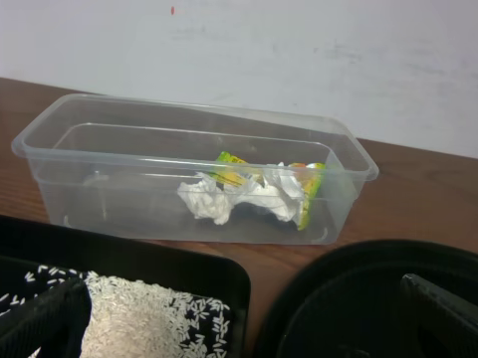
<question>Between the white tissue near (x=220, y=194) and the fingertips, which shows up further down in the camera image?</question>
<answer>The fingertips are further down in the camera image.</answer>
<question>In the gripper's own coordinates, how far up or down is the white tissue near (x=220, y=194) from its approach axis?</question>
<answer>You'd move 71 mm down.</answer>
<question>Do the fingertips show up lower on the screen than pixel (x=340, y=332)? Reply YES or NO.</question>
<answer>NO.</answer>
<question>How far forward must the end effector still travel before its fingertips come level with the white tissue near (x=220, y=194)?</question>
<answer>The white tissue near (x=220, y=194) is 190 mm ahead.</answer>
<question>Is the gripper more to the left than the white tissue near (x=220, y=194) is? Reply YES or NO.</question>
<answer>NO</answer>
